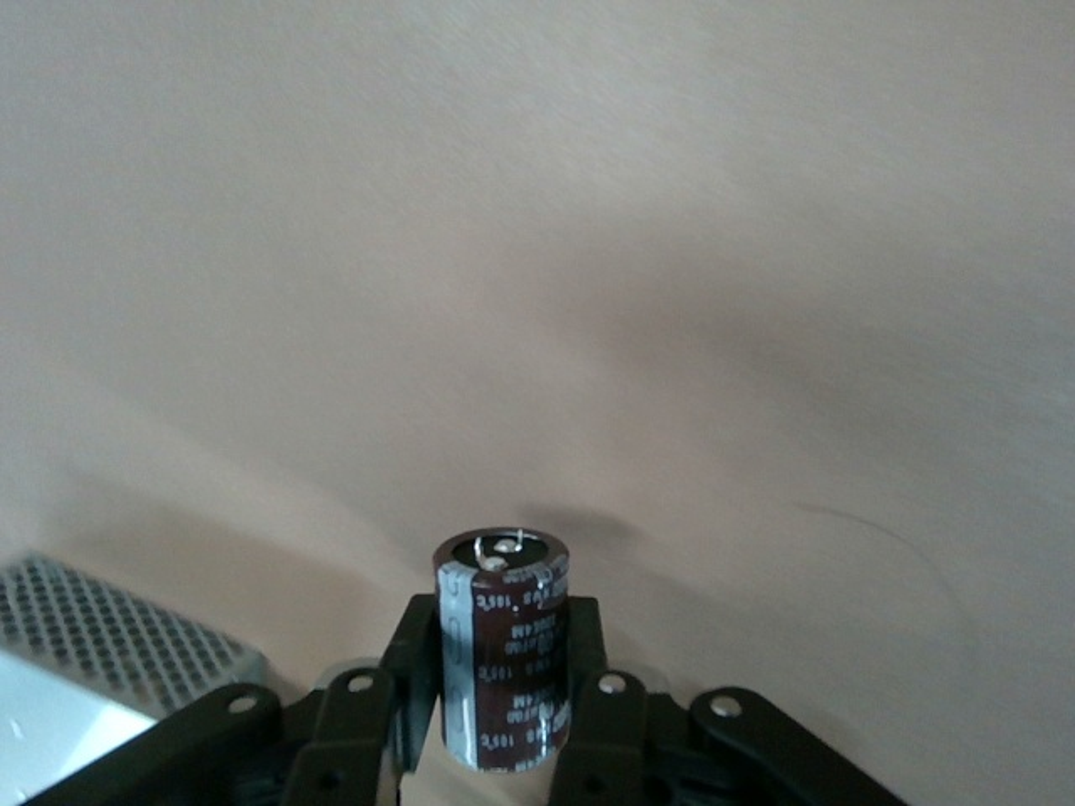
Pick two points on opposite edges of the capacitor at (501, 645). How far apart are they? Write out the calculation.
True size ≈ 5.5 cm
Endpoints: (501, 528), (503, 771)
Size in the image = √((503 − 501)² + (771 − 528)²) = 243 px
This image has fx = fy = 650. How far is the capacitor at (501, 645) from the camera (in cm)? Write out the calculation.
Depth = focal length × true size ÷ size in the image = 650 × 5.5 ÷ 243 = 14.7 cm
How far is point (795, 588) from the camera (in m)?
0.169
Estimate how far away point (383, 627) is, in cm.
21.0
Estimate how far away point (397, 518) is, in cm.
19.6
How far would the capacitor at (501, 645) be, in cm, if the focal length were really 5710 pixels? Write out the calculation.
Depth = focal length × true size ÷ size in the image = 5710 × 5.5 ÷ 243 = 129.2 cm
